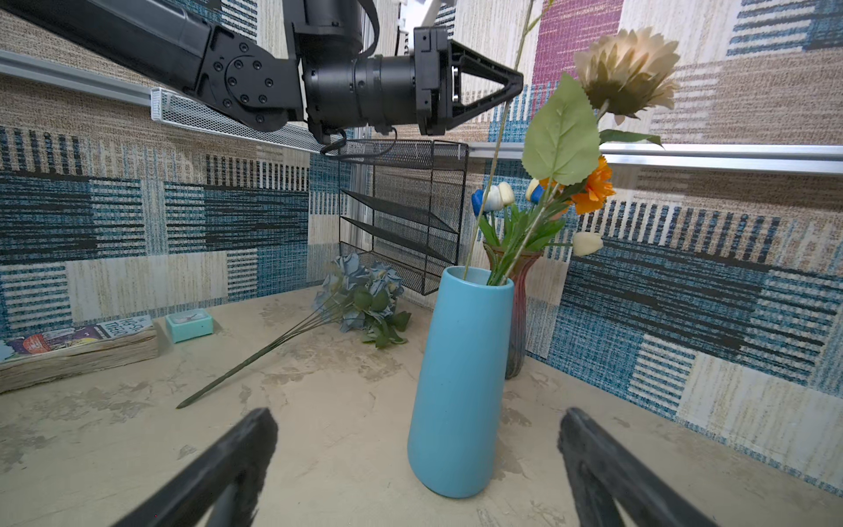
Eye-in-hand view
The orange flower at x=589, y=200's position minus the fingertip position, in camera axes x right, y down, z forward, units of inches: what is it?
(7.2, -4.3, 8.5)
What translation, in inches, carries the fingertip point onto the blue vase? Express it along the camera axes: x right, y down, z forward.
(1.8, 1.7, 7.3)
